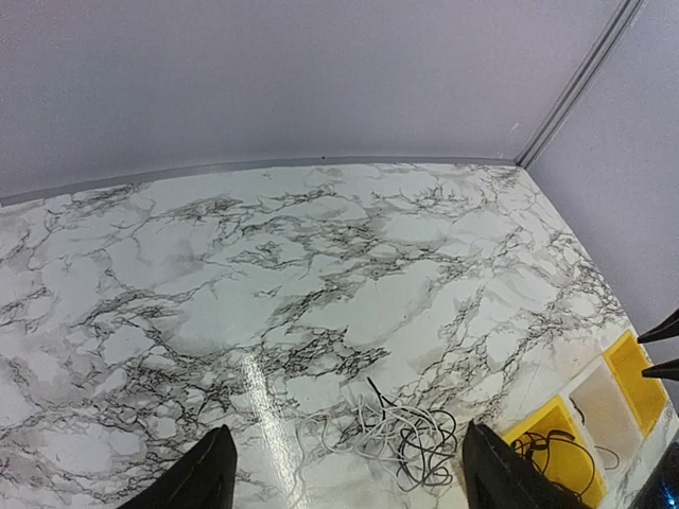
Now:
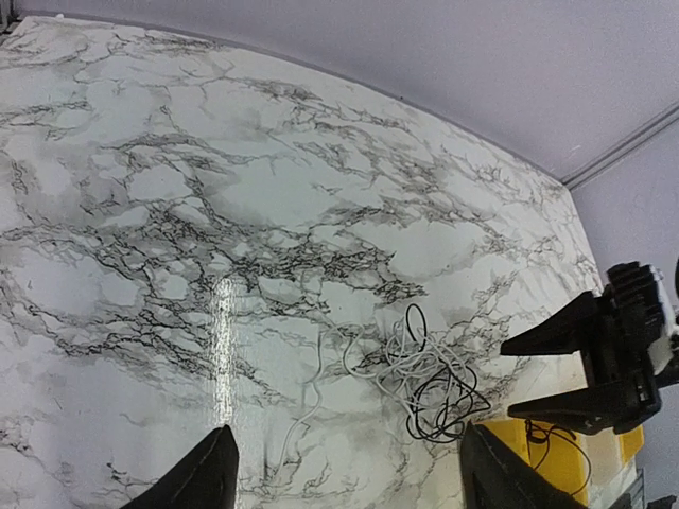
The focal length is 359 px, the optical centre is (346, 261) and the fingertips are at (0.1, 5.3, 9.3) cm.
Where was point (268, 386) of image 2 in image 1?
[265, 483]
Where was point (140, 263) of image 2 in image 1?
[133, 416]
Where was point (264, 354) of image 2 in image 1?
[253, 459]
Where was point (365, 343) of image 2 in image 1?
[339, 420]
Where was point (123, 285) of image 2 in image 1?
[126, 438]
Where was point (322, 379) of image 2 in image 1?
[309, 464]
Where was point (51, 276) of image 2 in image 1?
[71, 446]
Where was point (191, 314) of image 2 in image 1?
[185, 445]
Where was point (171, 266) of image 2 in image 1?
[157, 411]
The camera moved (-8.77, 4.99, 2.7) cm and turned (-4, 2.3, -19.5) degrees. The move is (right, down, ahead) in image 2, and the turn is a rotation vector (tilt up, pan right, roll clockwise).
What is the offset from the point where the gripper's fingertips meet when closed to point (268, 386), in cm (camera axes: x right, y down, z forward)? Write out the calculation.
In image 1: (265, 483)
Lens distortion: too large to triangulate
Depth ≈ 26.6 cm
Right of the camera ≈ -6.1 cm
Down from the camera ≈ 9.8 cm
Offset = (right, down, depth) - fingertips = (-6.1, 9.8, 26.6) - (0.1, 5.3, 9.3) = (-6.2, 4.5, 17.3) cm
Between the fingers? no
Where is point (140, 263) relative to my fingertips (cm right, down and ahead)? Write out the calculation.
In image 1: (133, 416)
Lens distortion: too large to triangulate
Depth ≈ 25.3 cm
Right of the camera ≈ -16.3 cm
Down from the camera ≈ 0.1 cm
Offset = (right, down, depth) - fingertips = (-16.3, 0.1, 25.3) - (0.1, 5.3, 9.3) = (-16.4, -5.2, 16.0) cm
Between the fingers? no
